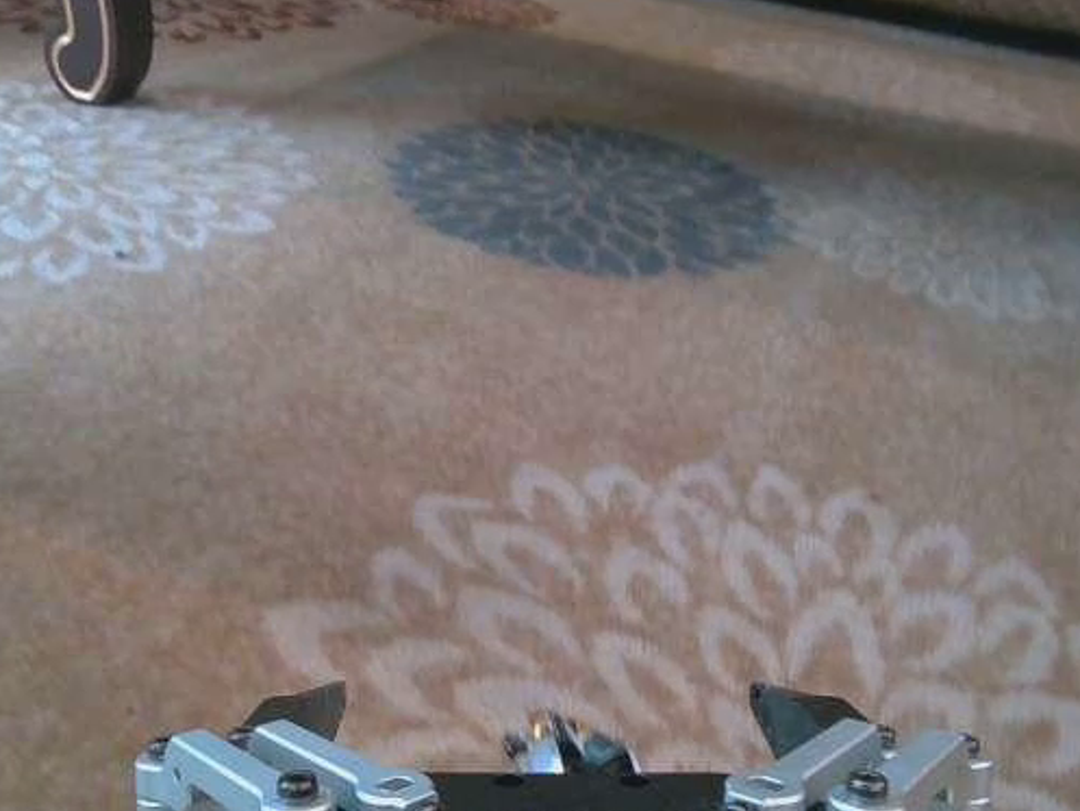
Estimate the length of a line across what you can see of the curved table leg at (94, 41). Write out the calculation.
Real span ≈ 9.2 cm
Edges: (53, 41), (153, 41)
Apparent span = 153 − 53 = 100 px
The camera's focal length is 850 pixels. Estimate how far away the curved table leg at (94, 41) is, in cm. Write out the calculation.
Distance from the camera = focal length × real span ÷ apparent span = 850 × 9.2 ÷ 100 = 78.2 cm
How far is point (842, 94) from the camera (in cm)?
114.0
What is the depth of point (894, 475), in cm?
49.5
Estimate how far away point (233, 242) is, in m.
0.634
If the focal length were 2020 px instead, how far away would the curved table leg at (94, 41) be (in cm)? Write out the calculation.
Distance from the camera = focal length × real span ÷ apparent span = 2020 × 9.2 ÷ 100 = 185.8 cm
